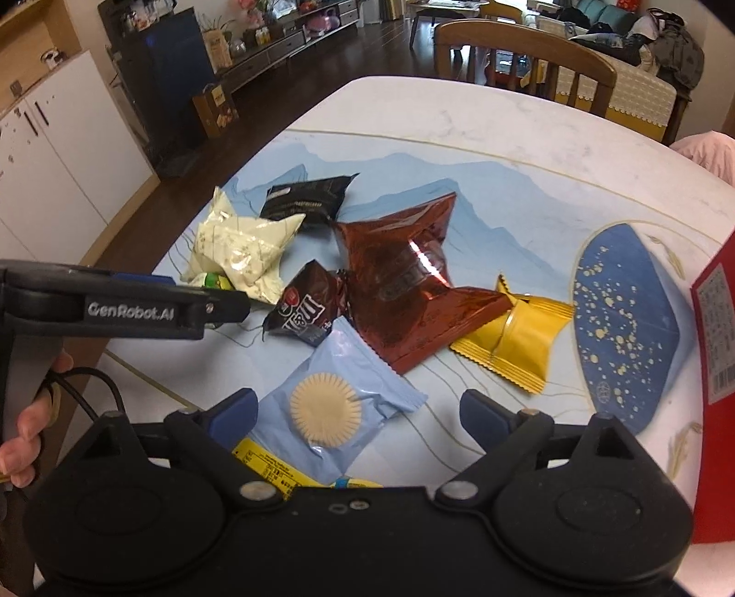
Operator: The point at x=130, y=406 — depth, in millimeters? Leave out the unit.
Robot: 190
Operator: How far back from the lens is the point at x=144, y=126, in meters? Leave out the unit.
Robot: 1.490
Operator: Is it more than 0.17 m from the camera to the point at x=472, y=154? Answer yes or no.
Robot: Yes.
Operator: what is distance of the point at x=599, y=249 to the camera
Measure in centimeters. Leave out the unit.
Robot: 21.5
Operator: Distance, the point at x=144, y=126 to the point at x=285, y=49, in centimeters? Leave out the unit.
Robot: 144.6
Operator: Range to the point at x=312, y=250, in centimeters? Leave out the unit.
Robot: 23.9
